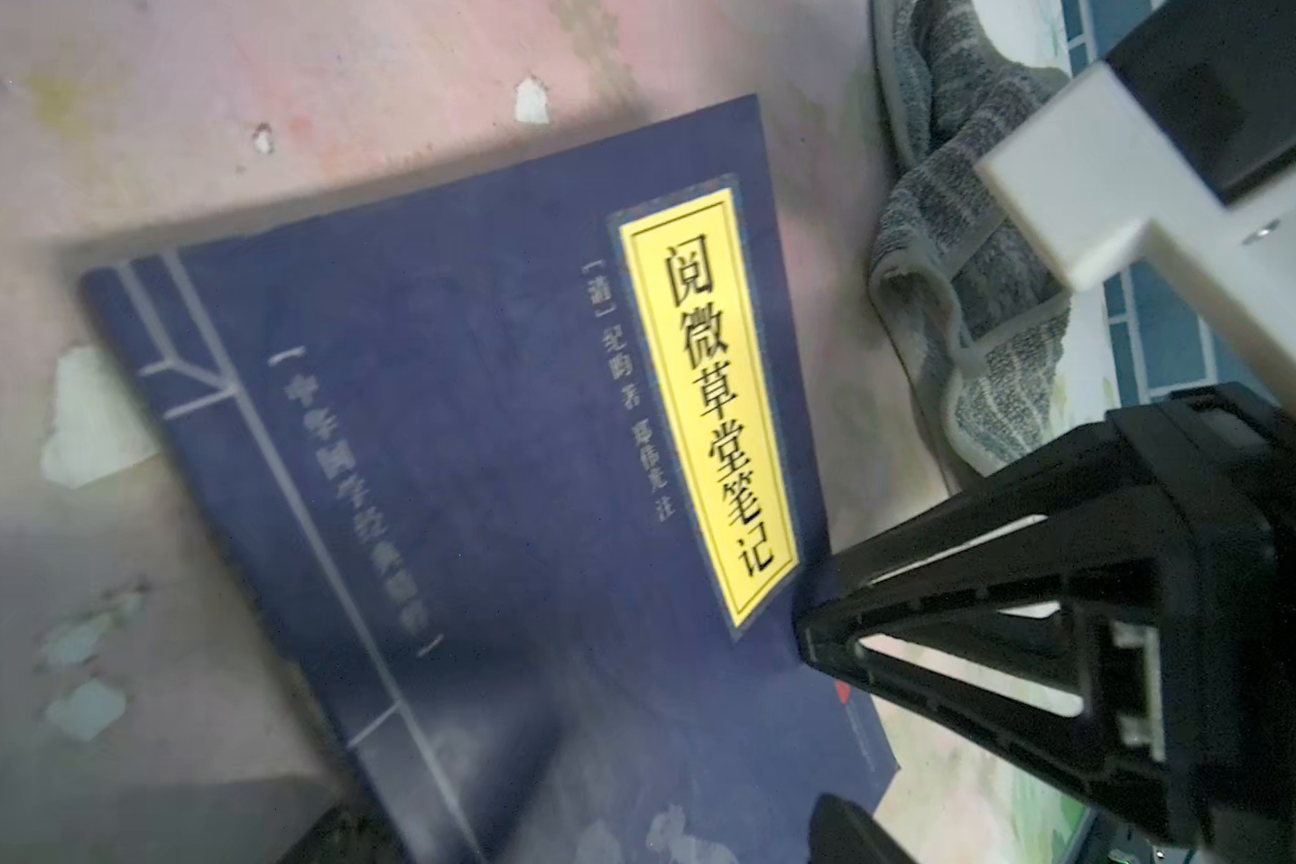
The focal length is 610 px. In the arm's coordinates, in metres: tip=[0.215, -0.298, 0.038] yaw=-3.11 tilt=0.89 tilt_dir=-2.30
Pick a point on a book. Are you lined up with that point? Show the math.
Book: pixel (474, 387)
Where the gripper would land if lowered straight down: (528, 779)
Error right in the picture ≈ -0.015 m
Error up in the picture ≈ 0.064 m
Picture right, in the arm's axes = (cos(yaw), sin(yaw)) = (cos(-3.11), sin(-3.11)) = (-1.000, -0.032)
Picture up, in the arm's axes = (-sin(yaw), cos(yaw)) = (0.032, -1.000)
Move = error right × picture right + error up × picture up = -0.015 × (-1.000, -0.032) + 0.064 × (0.032, -1.000) = (0.017, -0.064) m
Goal = tip + move = (0.215, -0.298) + (0.017, -0.064) = (0.232, -0.362) m
Length of the move = √(0.017² + (-0.064)²) = 0.066 m
Lined up (within 0.02 m)? 0.066 ≥ 0.02, so no
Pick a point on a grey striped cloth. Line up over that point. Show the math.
Grey striped cloth: pixel (961, 247)
Where the gripper would land if lowered straight down: (528, 779)
Error right in the picture ≈ 0.167 m
Error up in the picture ≈ 0.136 m
Picture right, in the arm's axes = (cos(yaw), sin(yaw)) = (cos(-3.11), sin(-3.11)) = (-1.000, -0.032)
Picture up, in the arm's axes = (-sin(yaw), cos(yaw)) = (0.032, -1.000)
Move = error right × picture right + error up × picture up = 0.167 × (-1.000, -0.032) + 0.136 × (0.032, -1.000) = (-0.163, -0.141) m
Goal = tip + move = (0.215, -0.298) + (-0.163, -0.141) = (0.052, -0.439) m
Length of the move = √((-0.163)² + (-0.141)²) = 0.216 m
Lined up before the move (within 0.02 m)? 0.216 ≥ 0.02, so no
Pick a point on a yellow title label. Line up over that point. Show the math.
Yellow title label: pixel (678, 244)
Where the gripper would land if lowered straight down: (528, 779)
Error right in the picture ≈ 0.032 m
Error up in the picture ≈ 0.100 m
Picture right, in the arm's axes = (cos(yaw), sin(yaw)) = (cos(-3.11), sin(-3.11)) = (-1.000, -0.032)
Picture up, in the arm's axes = (-sin(yaw), cos(yaw)) = (0.032, -1.000)
Move = error right × picture right + error up × picture up = 0.032 × (-1.000, -0.032) + 0.100 × (0.032, -1.000) = (-0.029, -0.101) m
Goal = tip + move = (0.215, -0.298) + (-0.029, -0.101) = (0.186, -0.399) m
Length of the move = √((-0.029)² + (-0.101)²) = 0.105 m
Lined up before the move (within 0.02 m)? 0.105 ≥ 0.02, so no
